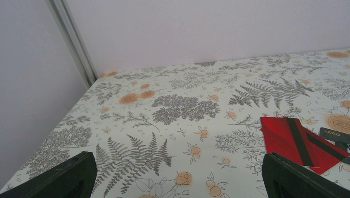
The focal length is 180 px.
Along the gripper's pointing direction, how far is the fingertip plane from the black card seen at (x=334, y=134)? 0.125 m
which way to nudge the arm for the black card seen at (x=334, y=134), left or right Right
